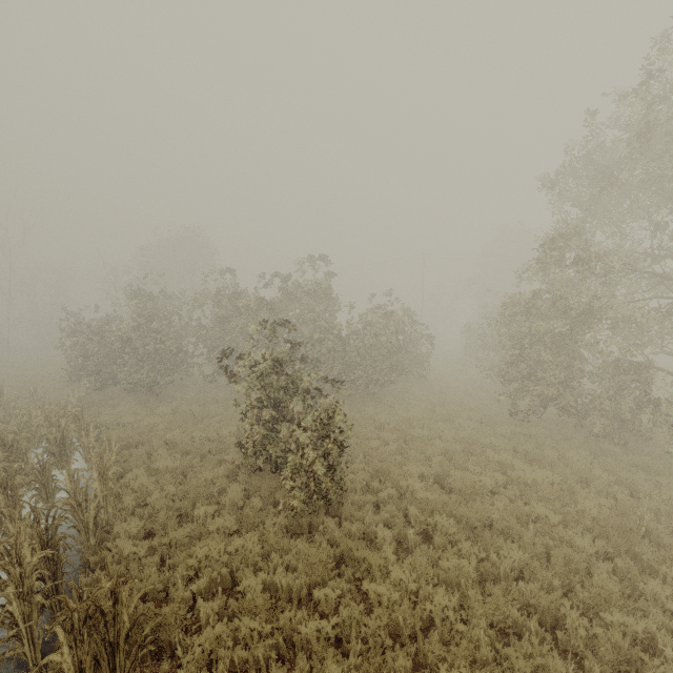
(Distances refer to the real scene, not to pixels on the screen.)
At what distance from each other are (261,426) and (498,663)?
609 centimetres

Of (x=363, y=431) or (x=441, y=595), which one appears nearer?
(x=441, y=595)

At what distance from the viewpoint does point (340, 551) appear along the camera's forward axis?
6762 mm

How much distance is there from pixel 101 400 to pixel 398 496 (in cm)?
1533

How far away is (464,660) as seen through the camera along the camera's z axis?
14.0 feet

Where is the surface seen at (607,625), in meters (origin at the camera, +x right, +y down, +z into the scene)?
(4.23, 4.51, 5.25)

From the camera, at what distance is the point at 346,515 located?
762 cm

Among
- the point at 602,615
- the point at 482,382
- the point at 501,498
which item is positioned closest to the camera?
the point at 602,615

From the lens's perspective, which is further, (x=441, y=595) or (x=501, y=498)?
(x=501, y=498)

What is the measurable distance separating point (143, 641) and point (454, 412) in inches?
480

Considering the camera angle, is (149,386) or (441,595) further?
(149,386)

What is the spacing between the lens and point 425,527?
727 cm

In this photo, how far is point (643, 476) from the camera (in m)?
8.44

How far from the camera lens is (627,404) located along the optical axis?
10977 millimetres

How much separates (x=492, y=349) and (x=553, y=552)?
48.7 ft

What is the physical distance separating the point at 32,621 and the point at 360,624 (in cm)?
454

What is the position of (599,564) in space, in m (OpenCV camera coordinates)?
(4.84, 4.18, 6.18)

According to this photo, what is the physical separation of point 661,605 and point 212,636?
23.0 ft

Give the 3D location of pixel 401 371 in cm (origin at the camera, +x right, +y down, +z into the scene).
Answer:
(365, 199, 1902)

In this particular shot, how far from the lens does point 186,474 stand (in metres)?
10.2

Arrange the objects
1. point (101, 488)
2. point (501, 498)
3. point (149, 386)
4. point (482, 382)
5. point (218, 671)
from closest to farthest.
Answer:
point (218, 671) < point (101, 488) < point (501, 498) < point (149, 386) < point (482, 382)

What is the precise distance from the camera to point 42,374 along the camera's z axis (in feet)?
76.6
